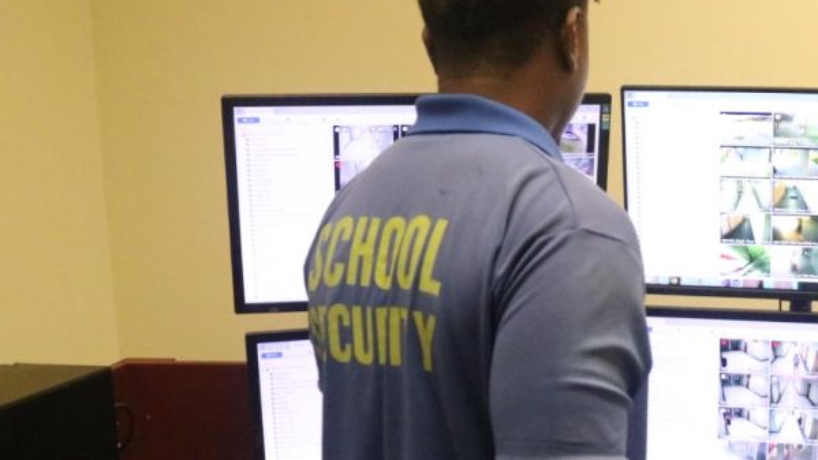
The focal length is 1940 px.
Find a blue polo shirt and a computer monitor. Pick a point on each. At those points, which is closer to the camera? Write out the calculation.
Blue polo shirt: at (474, 417), depth ≈ 207.0 cm
Computer monitor: at (320, 164), depth ≈ 283.9 cm
Comparison: 207.0 < 283.9
Closer: blue polo shirt
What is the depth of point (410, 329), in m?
2.08
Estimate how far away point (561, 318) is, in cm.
199.7
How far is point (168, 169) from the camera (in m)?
3.83
